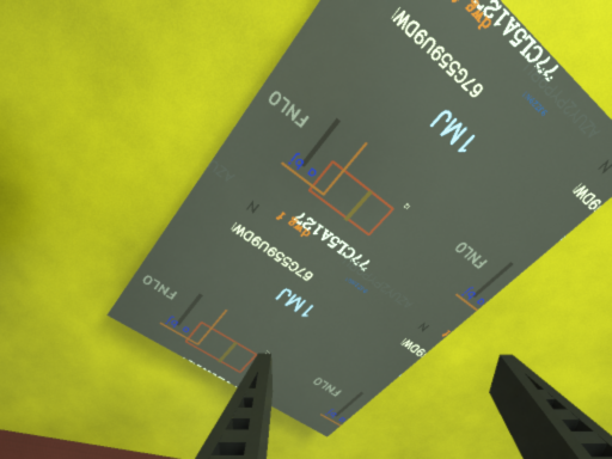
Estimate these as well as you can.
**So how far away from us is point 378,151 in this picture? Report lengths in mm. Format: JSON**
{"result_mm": 165}

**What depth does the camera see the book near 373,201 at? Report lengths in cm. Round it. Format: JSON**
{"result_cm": 18}

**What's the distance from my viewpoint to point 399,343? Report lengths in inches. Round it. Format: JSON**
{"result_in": 8}

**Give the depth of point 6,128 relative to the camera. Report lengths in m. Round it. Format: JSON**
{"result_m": 0.18}

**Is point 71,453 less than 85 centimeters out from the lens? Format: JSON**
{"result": true}

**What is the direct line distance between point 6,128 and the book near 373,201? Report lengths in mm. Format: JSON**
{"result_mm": 181}

